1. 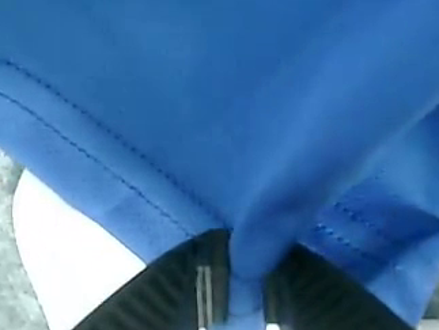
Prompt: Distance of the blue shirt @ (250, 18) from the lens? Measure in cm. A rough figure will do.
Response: 13

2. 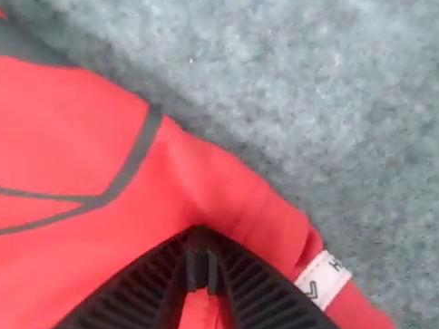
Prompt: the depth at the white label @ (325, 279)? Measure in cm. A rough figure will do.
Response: 11

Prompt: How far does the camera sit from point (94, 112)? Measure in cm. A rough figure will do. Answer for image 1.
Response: 14

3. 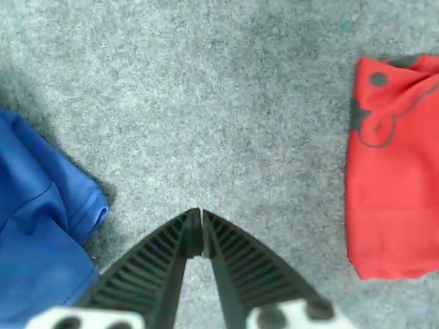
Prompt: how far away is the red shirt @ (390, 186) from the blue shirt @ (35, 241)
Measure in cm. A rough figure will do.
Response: 24

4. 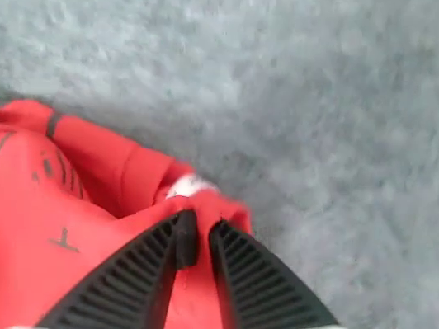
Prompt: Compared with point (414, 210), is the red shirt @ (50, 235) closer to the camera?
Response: yes

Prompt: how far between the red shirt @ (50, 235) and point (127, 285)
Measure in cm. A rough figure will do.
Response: 7

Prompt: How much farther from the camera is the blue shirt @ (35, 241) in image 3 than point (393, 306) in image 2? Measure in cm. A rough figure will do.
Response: 6

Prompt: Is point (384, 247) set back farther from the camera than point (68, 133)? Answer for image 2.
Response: yes

